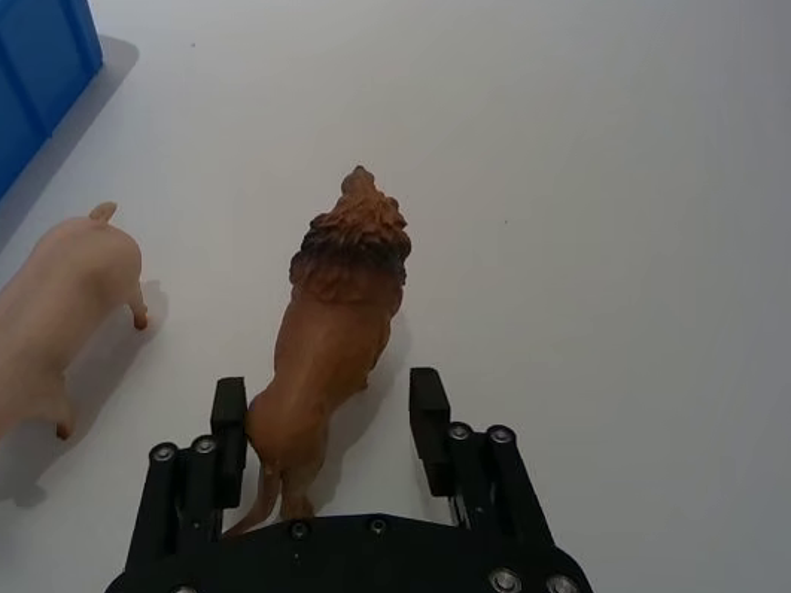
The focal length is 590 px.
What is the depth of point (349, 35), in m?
0.317
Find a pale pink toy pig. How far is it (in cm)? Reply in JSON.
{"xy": [2, 379], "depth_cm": 15.6}
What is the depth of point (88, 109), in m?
0.280
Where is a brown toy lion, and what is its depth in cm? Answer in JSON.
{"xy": [349, 274], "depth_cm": 16.2}
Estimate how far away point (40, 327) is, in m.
0.163
